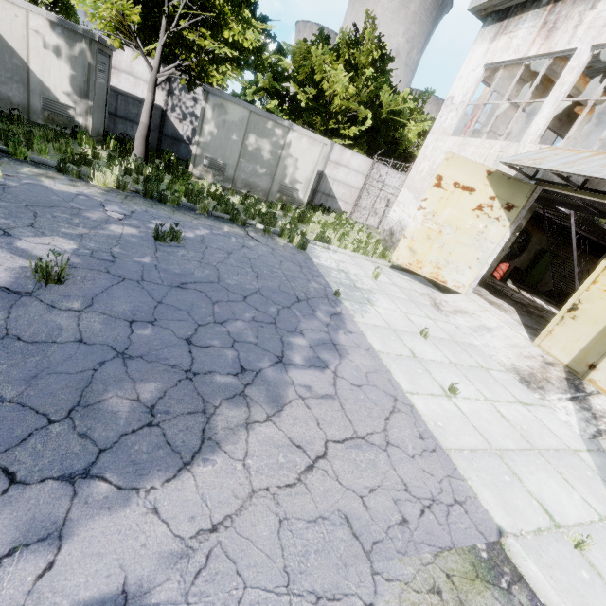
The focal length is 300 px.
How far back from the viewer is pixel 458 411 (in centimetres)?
489

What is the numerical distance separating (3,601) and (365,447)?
300 cm

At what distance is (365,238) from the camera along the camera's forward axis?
15.7 meters

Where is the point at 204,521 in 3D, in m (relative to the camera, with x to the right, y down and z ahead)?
(-0.75, 1.65, 2.30)

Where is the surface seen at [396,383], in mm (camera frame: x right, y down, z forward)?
(1513, 1313, 4914)

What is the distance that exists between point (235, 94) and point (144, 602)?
2769cm

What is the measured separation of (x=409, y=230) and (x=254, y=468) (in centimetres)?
974

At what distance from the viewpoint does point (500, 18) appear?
38.0ft

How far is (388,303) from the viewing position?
8234 millimetres

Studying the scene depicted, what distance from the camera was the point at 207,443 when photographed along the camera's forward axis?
9.34 ft

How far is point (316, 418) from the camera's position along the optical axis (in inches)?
143

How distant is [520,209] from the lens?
371 inches

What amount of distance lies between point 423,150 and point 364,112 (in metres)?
4.55

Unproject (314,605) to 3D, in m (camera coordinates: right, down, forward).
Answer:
(0.08, 2.10, 2.11)

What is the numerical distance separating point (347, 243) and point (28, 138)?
10006 mm

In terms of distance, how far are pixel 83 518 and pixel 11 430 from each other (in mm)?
954

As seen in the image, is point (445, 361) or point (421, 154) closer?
point (445, 361)

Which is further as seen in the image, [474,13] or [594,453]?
[474,13]

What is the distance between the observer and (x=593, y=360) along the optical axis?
719 cm

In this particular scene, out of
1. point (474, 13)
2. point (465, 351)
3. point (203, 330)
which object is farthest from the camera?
point (474, 13)

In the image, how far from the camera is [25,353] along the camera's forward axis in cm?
296

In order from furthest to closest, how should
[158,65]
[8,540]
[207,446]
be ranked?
[158,65]
[207,446]
[8,540]

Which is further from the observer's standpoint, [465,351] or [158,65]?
[158,65]
